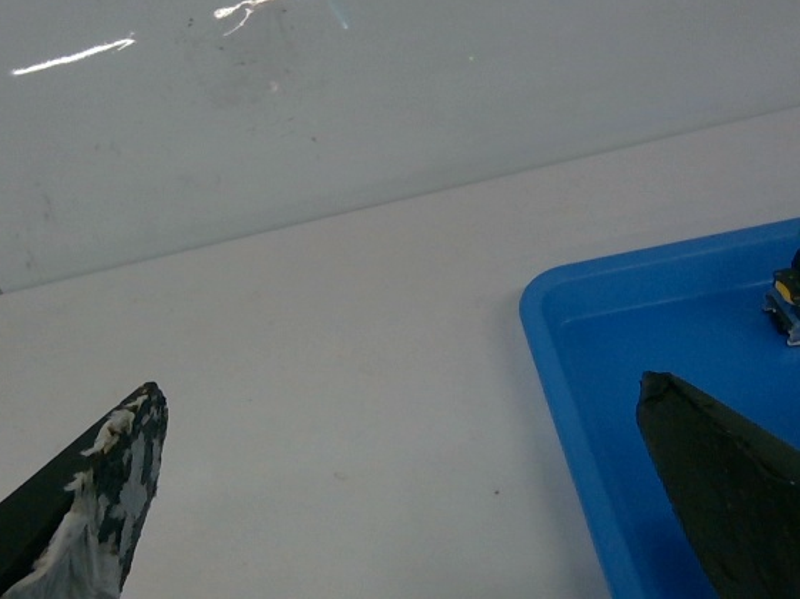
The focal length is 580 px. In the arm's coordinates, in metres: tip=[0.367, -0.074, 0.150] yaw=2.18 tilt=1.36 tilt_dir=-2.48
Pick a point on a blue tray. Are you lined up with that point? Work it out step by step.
Blue tray: at (672, 307)
Going straight down, the gripper lands: below the picture
Gap right in the picture ≈ 0.145 m
Gap up in the picture ≈ 0.192 m
Picture right, in the arm's axes = (cos(yaw), sin(yaw)) = (cos(2.18), sin(2.18)) = (-0.572, 0.820)
Picture up, in the arm's axes = (-sin(yaw), cos(yaw)) = (-0.820, -0.572)
Move = gap right * picture right + gap up * picture up = 0.145 * (-0.572, 0.820) + 0.192 * (-0.820, -0.572) = (-0.240, 0.009) m
Goal = tip + move = (0.367, -0.074) + (-0.240, 0.009) = (0.127, -0.065) m
Distance to move = sqrt((-0.240)^2 + 0.009^2) = 0.240 m
Lined up (within 0.02 m)? 0.240 >= 0.02, so no
